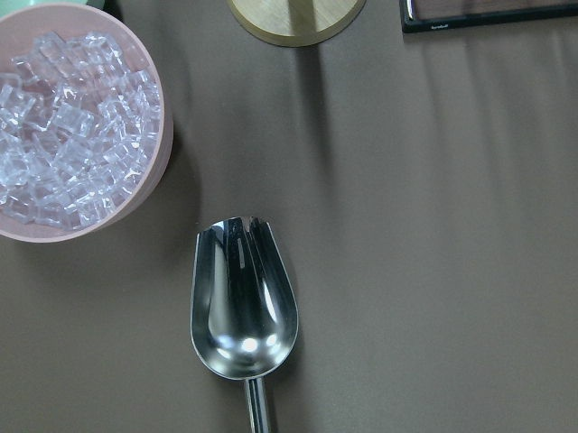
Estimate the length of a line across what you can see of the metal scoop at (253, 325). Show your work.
Real size ≈ 9.5 cm
Edge pixels: (191, 325), (297, 325)
Apparent size = 297 − 191 = 106 px
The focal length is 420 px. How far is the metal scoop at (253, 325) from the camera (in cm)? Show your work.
Depth = focal length × real size ÷ apparent size = 420 × 9.5 ÷ 106 = 37.6 cm
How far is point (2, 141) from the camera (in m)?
0.365
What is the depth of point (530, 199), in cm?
38.8
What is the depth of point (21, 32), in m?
0.365
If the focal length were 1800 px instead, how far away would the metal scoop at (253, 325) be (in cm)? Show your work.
Depth = focal length × real size ÷ apparent size = 1800 × 9.5 ÷ 106 = 161.3 cm
